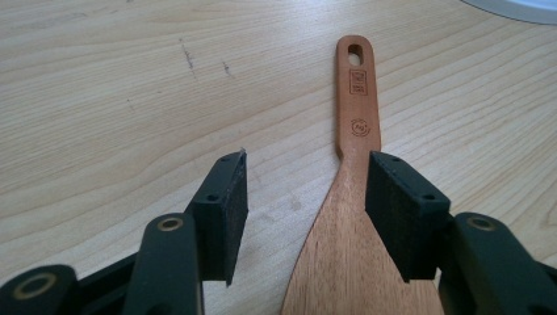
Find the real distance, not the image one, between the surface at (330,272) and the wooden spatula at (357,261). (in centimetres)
roughly 1.4 centimetres
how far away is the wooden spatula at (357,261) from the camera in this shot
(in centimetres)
About 13.2 centimetres.
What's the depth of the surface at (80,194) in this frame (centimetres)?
It's roughly 14.7 centimetres from the lens.
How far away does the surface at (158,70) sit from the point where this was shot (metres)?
Approximately 0.186 metres.
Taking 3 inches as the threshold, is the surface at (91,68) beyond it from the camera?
Yes.
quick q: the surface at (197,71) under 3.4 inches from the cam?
No.
